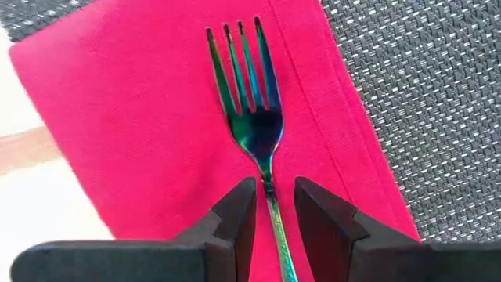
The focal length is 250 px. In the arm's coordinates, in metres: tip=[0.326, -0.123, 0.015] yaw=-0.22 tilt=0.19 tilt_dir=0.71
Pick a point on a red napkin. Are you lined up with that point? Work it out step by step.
Red napkin: at (157, 117)
Spot straight below the gripper: (276, 187)
Error right in the picture ~ -0.050 m
Error up in the picture ~ 0.030 m
Picture right, in the arm's axes = (cos(yaw), sin(yaw)) = (cos(-0.22), sin(-0.22)) = (0.976, -0.218)
Picture up, in the arm's axes = (-sin(yaw), cos(yaw)) = (0.218, 0.976)
Move = error right * picture right + error up * picture up = -0.050 * (0.976, -0.218) + 0.030 * (0.218, 0.976) = (-0.042, 0.040) m
New position = tip + move = (0.326, -0.123) + (-0.042, 0.040) = (0.284, -0.083) m
Distance to move = sqrt((-0.042)**2 + 0.040**2) = 0.058 m
Lined up (within 0.02 m)? 0.058 >= 0.02, so no
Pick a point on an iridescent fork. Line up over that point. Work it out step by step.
Iridescent fork: at (260, 131)
Spot straight below the gripper: (276, 187)
Error right in the picture ~ -0.006 m
Error up in the picture ~ 0.024 m
Picture right, in the arm's axes = (cos(yaw), sin(yaw)) = (cos(-0.22), sin(-0.22)) = (0.976, -0.218)
Picture up, in the arm's axes = (-sin(yaw), cos(yaw)) = (0.218, 0.976)
Move = error right * picture right + error up * picture up = -0.006 * (0.976, -0.218) + 0.024 * (0.218, 0.976) = (-0.001, 0.025) m
New position = tip + move = (0.326, -0.123) + (-0.001, 0.025) = (0.325, -0.098) m
Distance to move = sqrt((-0.001)**2 + 0.025**2) = 0.025 m
Already lined up (within 0.02 m)? 0.025 >= 0.02, so no
